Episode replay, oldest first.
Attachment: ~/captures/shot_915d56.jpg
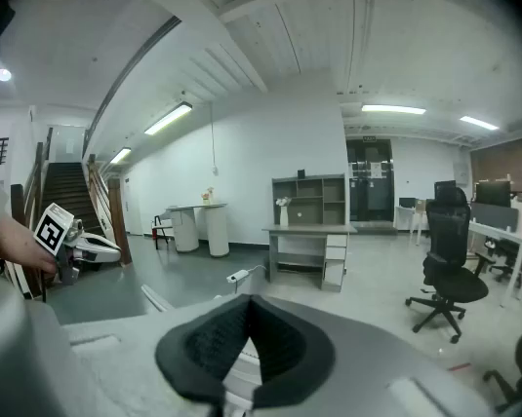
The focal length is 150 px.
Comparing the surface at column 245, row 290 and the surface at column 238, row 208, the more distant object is the surface at column 238, row 208.
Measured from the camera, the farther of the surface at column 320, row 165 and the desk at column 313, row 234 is the surface at column 320, row 165.
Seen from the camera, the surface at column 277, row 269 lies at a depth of seven feet.
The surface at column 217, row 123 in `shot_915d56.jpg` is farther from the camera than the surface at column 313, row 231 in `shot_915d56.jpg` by three feet.
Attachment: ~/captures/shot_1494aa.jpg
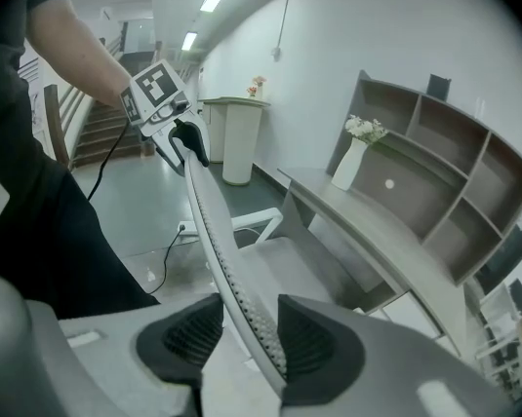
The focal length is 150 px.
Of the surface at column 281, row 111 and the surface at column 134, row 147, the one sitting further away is the surface at column 134, row 147.
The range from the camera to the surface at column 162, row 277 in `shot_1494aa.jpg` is two feet.
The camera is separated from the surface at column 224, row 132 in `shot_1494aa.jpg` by six feet.
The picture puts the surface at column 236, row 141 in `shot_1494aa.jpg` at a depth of four feet.
